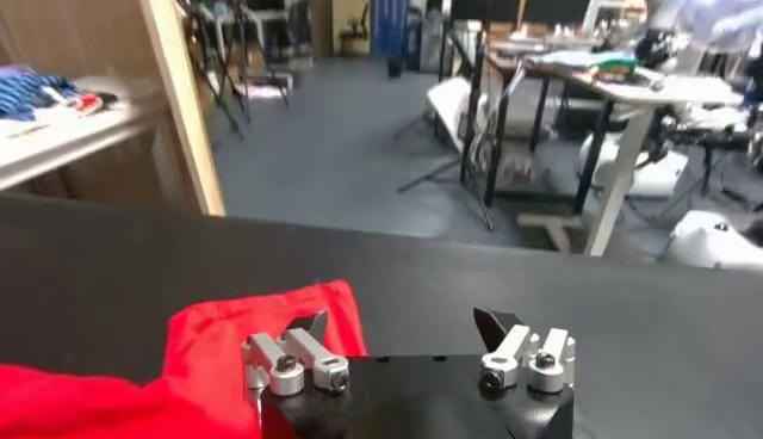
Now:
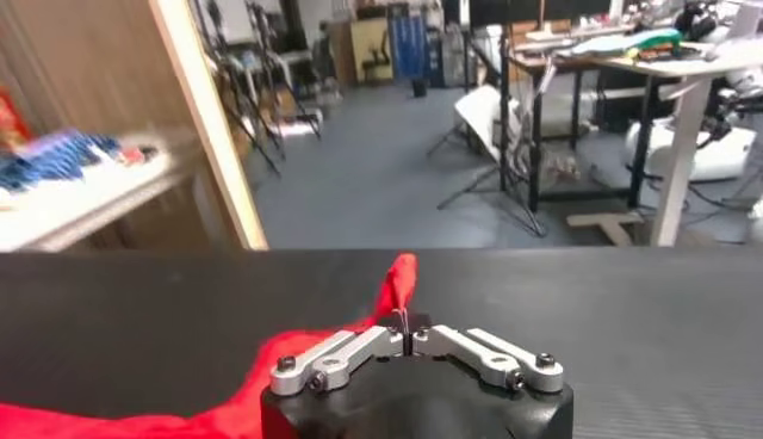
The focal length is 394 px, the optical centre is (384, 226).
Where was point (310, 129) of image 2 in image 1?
[279, 94]
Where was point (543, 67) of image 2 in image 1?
[513, 69]
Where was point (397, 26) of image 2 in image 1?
[380, 2]
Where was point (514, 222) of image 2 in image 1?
[468, 214]
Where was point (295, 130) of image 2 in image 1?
[262, 93]
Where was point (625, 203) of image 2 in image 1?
[570, 208]
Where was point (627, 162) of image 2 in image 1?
[578, 171]
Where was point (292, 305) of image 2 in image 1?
[251, 272]
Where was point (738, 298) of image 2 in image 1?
[623, 303]
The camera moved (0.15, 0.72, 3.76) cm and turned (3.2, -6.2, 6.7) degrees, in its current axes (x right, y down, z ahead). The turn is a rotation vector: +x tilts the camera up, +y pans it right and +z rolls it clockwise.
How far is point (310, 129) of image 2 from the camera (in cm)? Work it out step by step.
Match in image 1: (279, 94)
Lens distortion: small
With the camera's turn undone = (279, 94) rotated by (-3.2, 6.2, -6.7) degrees = (312, 131)
Disparity in x = 312 - 310 = 2 px, too small to triangulate
Depth ≈ 458.2 cm
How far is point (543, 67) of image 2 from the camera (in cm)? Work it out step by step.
Match in image 1: (513, 69)
Lens distortion: small
With the camera's turn undone = (513, 69) rotated by (-3.2, 6.2, -6.7) degrees = (540, 72)
Disparity in y = 72 - 67 = 5 px, too small to triangulate
Depth ≈ 173.3 cm
